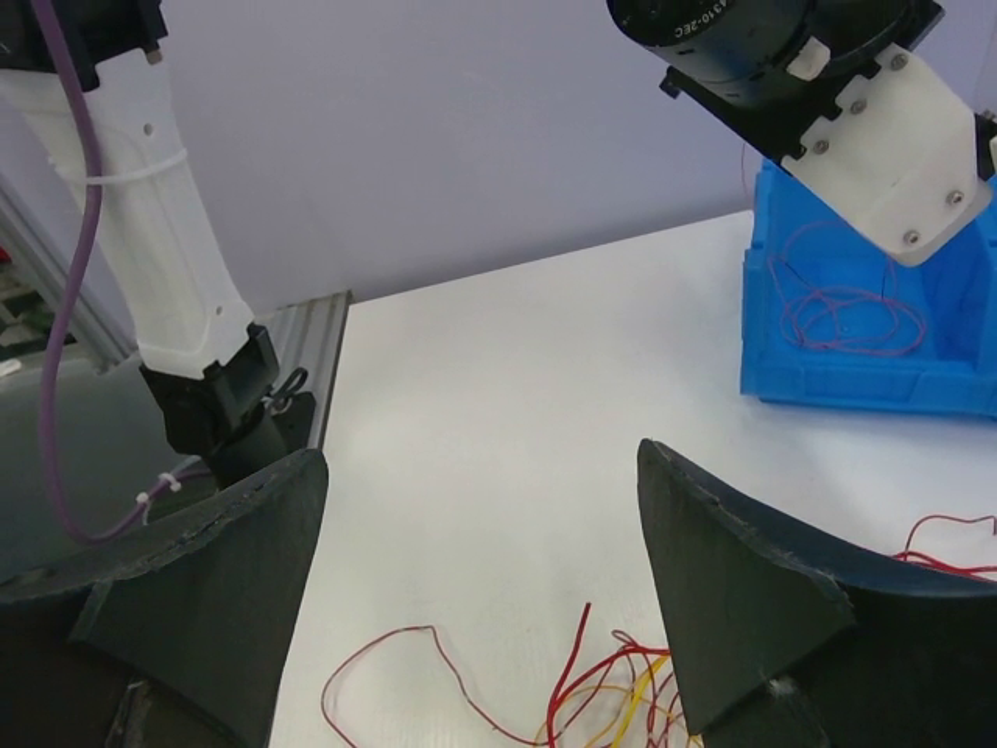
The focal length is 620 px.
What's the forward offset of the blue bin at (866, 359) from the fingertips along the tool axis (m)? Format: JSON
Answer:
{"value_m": 0.19}
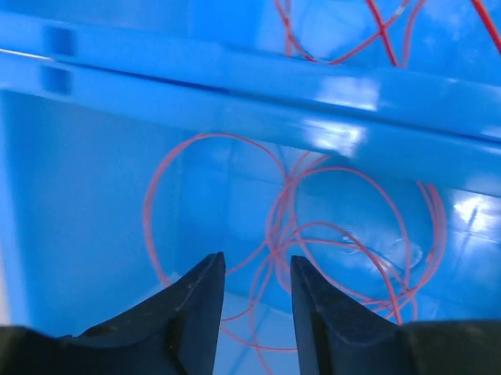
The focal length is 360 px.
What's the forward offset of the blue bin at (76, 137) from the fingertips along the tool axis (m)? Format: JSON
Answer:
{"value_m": 0.04}
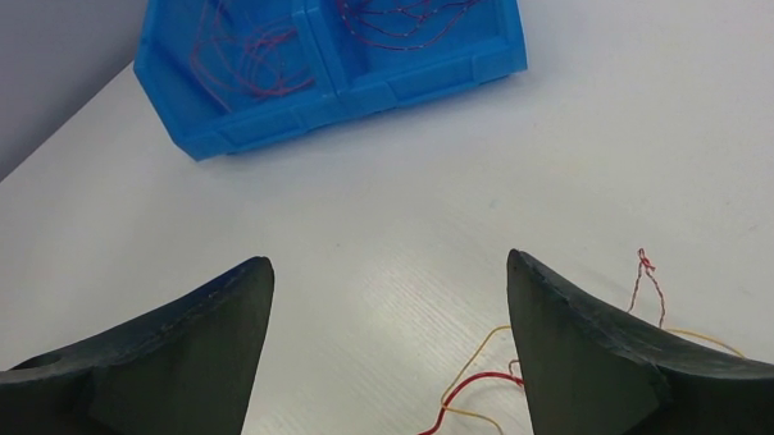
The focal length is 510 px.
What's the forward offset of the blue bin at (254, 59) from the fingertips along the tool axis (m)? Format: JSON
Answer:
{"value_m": 0.38}
